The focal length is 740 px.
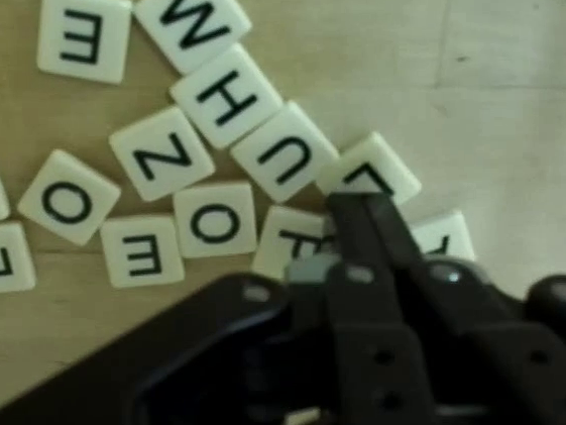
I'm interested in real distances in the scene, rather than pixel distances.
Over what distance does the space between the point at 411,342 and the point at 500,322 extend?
0.69 inches

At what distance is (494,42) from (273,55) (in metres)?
0.049

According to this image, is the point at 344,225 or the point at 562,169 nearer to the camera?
the point at 344,225

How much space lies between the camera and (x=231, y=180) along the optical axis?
6.92 inches

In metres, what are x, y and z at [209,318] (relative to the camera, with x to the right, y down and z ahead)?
(-0.011, 0.016, 0.113)

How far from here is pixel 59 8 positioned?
14.9cm

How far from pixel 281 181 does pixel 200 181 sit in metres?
0.020

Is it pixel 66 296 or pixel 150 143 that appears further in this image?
pixel 66 296

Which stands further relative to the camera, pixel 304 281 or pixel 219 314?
pixel 304 281

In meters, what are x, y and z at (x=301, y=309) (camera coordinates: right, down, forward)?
(0.003, 0.016, 0.128)

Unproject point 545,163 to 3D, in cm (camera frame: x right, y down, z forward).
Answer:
(6.2, -1.2, 18.1)

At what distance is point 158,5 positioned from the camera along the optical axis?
150 mm

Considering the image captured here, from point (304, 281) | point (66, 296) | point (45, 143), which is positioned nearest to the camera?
point (304, 281)

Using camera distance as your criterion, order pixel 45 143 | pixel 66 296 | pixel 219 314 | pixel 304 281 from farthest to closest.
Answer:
pixel 66 296, pixel 45 143, pixel 304 281, pixel 219 314

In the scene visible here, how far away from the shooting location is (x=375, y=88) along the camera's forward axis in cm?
16.8

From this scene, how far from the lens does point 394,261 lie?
0.139 metres

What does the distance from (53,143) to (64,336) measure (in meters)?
0.055

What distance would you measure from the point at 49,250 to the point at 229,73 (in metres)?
0.065

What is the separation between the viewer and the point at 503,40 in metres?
0.165

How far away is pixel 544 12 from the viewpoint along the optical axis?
163 mm

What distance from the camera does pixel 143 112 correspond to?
0.166 meters

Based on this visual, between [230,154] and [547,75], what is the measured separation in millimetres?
73

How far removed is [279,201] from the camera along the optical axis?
0.581 ft
